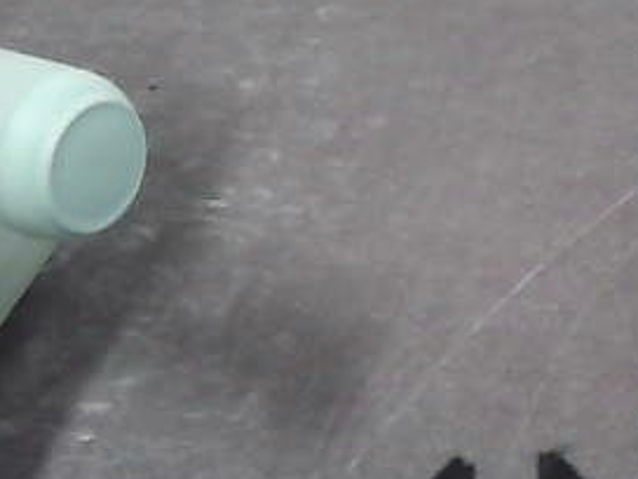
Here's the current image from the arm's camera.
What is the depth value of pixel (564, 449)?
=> 11.0 inches
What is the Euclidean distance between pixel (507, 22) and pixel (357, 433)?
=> 11.4 inches
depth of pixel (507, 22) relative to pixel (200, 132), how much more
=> 3.4 inches
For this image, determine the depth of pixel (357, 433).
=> 11.4 inches
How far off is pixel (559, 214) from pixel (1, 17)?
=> 11.6 inches
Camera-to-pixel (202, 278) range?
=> 13.8 inches
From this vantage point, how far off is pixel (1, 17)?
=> 20.8 inches
